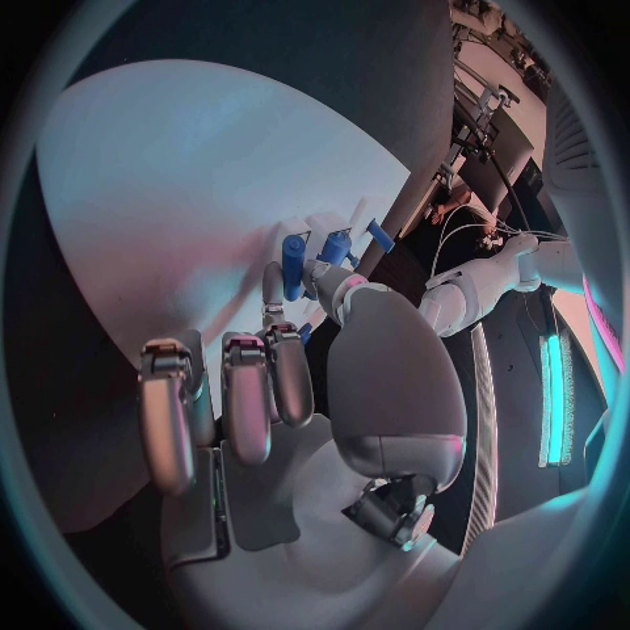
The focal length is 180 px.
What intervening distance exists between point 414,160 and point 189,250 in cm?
35.1

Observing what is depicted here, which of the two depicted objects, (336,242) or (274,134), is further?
(336,242)

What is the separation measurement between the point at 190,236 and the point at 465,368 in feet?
8.97

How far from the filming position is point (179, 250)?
6.6 cm

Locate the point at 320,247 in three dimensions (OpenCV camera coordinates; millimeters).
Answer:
(8, -43, 135)

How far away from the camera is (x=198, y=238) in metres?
0.07

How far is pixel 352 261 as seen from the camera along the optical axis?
231 millimetres

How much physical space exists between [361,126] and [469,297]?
13.55 inches

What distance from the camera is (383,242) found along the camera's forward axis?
0.22 m

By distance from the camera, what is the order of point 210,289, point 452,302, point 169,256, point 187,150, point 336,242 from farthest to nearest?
point 452,302 > point 336,242 > point 210,289 > point 169,256 > point 187,150

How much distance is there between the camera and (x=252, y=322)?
0.17 metres

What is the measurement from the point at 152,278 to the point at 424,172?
52.6cm

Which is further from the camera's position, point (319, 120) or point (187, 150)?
point (319, 120)

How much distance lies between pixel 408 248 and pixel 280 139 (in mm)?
2859

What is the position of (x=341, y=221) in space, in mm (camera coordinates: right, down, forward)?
(28, -66, 146)

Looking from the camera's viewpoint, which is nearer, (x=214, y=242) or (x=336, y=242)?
(x=214, y=242)

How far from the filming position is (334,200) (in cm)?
13.7

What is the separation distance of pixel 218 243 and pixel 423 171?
466 millimetres

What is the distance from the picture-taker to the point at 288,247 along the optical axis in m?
0.11

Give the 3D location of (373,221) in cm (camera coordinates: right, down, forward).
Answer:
(8.8, -10.5, 22.5)

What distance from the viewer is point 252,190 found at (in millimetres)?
78

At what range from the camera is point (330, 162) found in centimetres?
10.3

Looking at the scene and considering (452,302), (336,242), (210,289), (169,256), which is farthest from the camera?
(452,302)
